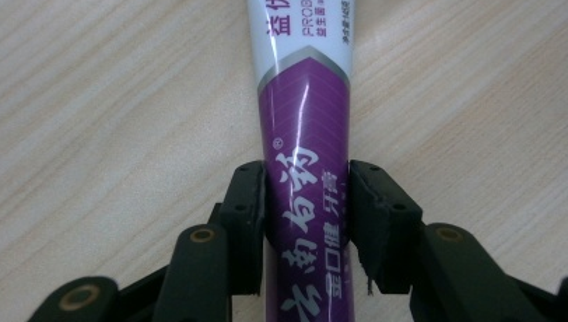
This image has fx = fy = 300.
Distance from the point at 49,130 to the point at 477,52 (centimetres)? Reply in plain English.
Estimated: 17 centimetres.

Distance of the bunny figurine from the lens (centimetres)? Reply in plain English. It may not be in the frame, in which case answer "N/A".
N/A

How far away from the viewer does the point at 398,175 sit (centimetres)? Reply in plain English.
I'd estimate 12 centimetres.

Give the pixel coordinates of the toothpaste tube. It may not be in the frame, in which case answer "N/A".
304,136

